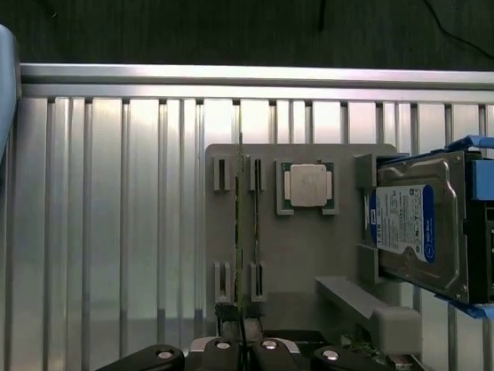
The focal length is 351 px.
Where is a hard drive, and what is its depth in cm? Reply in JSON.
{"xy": [417, 225], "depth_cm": 27.7}
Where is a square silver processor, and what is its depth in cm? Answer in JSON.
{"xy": [308, 185], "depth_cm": 35.9}
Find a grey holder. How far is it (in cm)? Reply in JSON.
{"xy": [293, 270], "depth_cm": 36.9}
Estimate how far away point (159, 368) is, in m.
0.093
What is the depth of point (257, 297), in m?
0.344
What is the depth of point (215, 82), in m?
0.385
